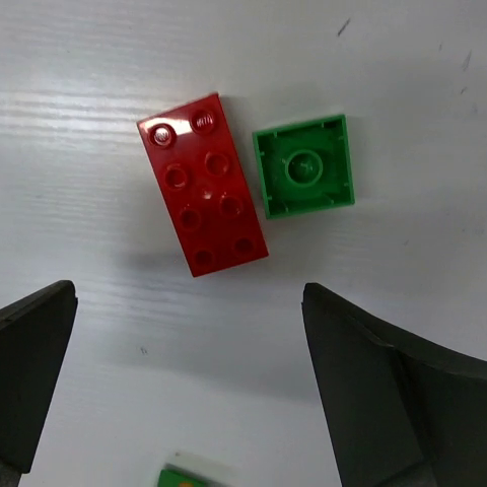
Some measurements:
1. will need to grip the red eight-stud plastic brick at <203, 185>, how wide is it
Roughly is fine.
approx. 3 centimetres
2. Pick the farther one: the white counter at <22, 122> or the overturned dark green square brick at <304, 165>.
the white counter
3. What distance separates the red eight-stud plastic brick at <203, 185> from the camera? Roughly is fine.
approx. 15 centimetres
